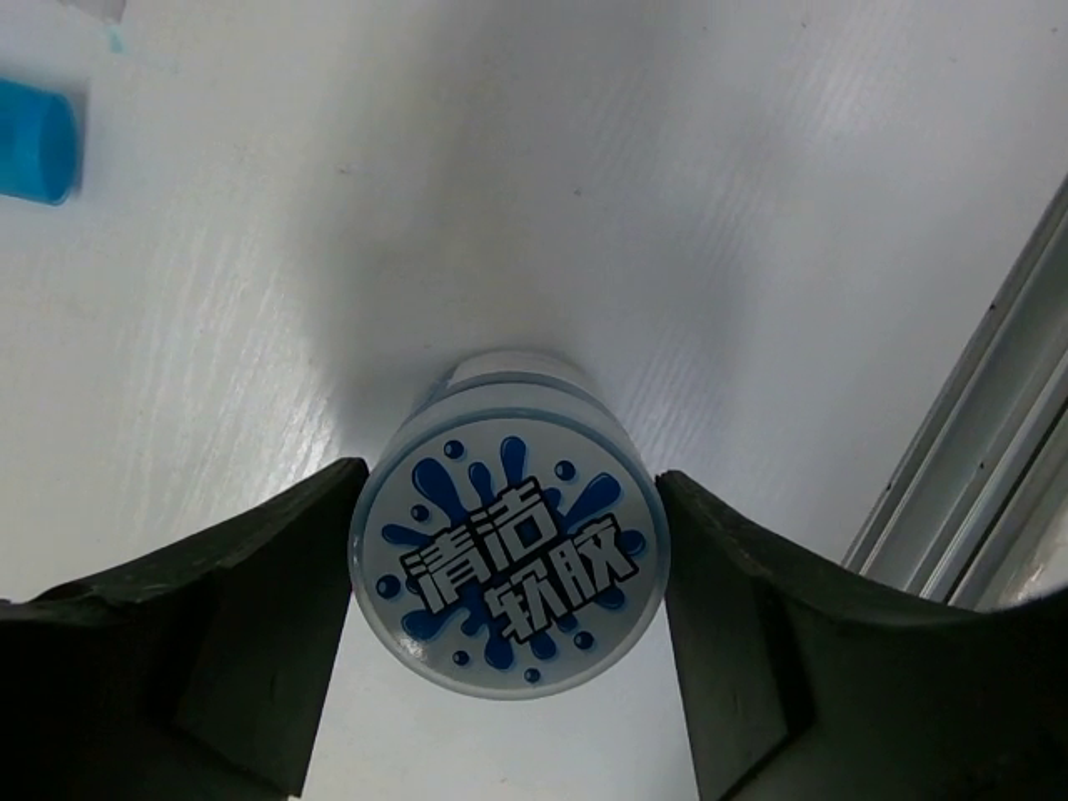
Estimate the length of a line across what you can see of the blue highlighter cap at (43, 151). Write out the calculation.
Actual span: about 2.6 cm
Endpoints: (43, 85), (43, 202)
Apparent span = 202 - 85 = 117 px
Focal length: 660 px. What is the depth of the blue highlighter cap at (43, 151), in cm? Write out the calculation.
Depth = focal length * actual span / apparent span = 660 * 2.6 / 117 = 14.7 cm
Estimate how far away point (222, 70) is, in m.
0.161
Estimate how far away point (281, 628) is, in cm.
10.2
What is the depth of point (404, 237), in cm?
17.7
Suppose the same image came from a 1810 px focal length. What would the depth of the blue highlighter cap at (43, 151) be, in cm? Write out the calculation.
Depth = focal length * actual span / apparent span = 1810 * 2.6 / 117 = 40.2 cm
